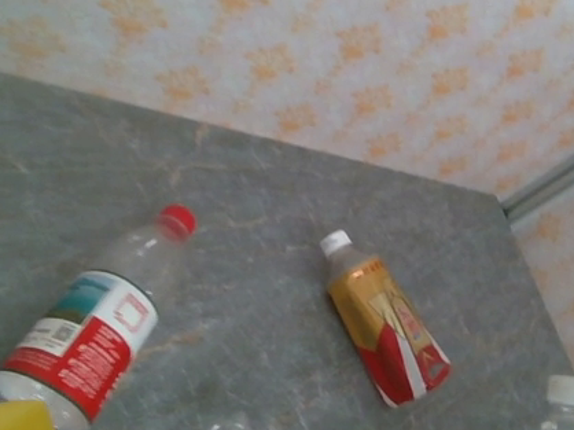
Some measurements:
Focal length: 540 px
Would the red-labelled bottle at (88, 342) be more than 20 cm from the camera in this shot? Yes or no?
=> yes
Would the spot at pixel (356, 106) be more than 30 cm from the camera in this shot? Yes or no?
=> yes
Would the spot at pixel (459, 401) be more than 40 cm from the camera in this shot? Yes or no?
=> yes
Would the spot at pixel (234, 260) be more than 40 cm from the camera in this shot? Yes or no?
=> yes
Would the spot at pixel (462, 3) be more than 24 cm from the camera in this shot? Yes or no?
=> yes
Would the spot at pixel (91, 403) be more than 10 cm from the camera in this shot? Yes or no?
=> yes
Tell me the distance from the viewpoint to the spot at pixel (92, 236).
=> 46.1 cm
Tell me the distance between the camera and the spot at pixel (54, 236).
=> 44.3 cm
